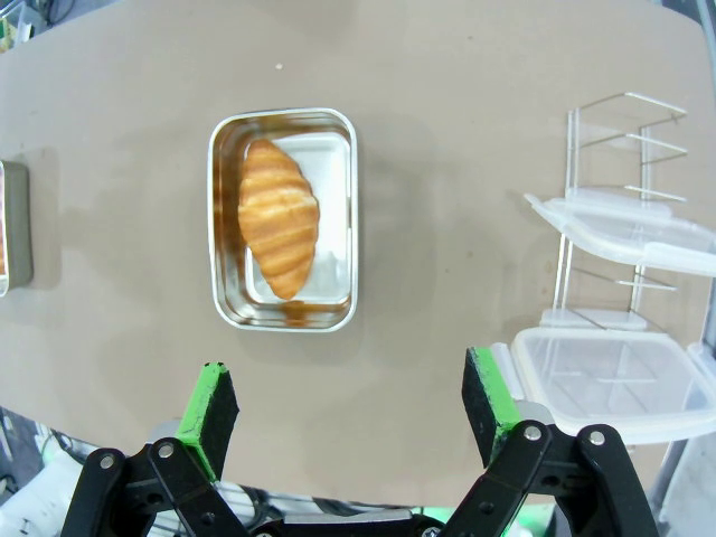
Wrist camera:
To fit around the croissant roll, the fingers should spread 2.7 inches.
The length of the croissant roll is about 5.3 inches.
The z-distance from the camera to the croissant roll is 13.2 inches.
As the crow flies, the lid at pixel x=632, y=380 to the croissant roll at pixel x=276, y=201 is 13.2 inches.
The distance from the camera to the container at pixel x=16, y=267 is 15.4 inches.
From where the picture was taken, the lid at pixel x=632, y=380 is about 10.8 inches away.
